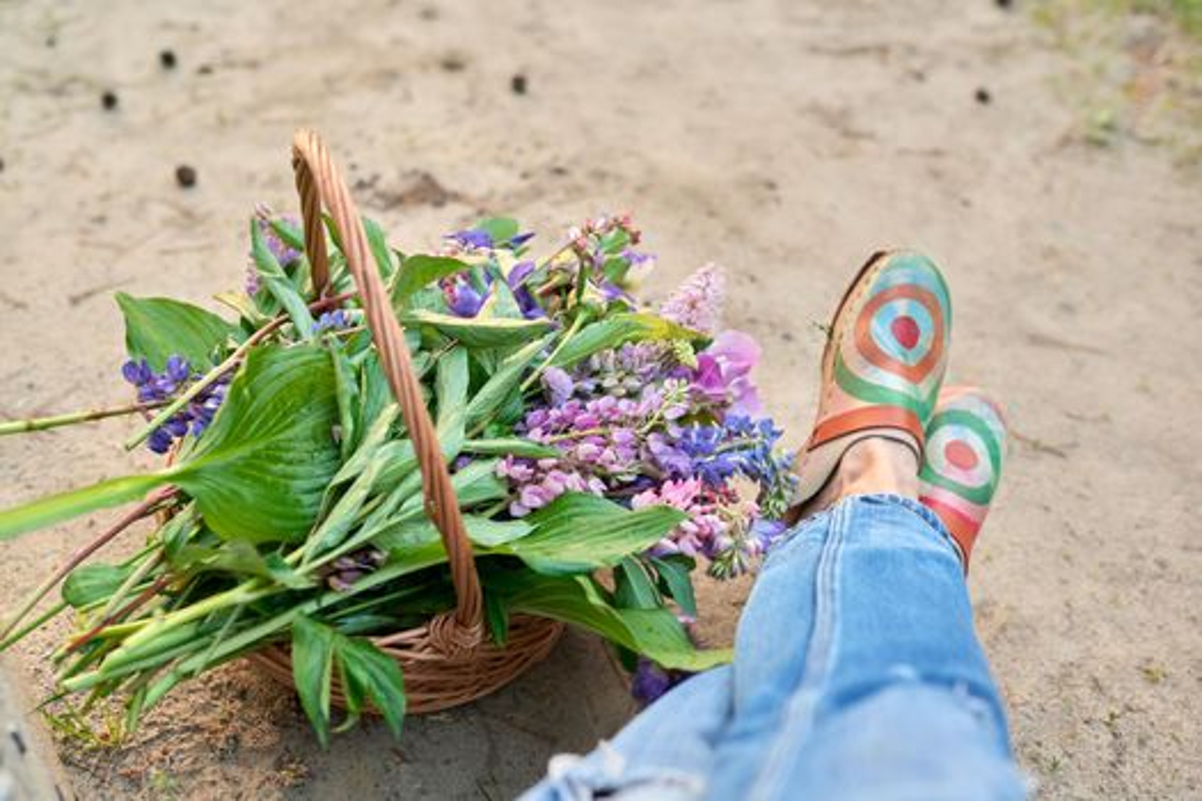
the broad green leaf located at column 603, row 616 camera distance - 1.2 m
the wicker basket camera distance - 1.2 m
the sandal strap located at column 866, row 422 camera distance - 1.5 m
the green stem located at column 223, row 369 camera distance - 1.2 m
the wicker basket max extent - 0.4 m
